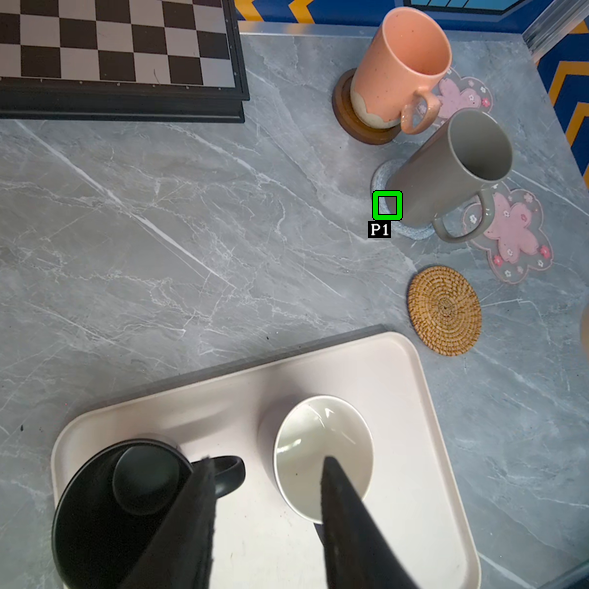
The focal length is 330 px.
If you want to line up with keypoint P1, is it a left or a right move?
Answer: right
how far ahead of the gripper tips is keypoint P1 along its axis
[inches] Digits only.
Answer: 14.5
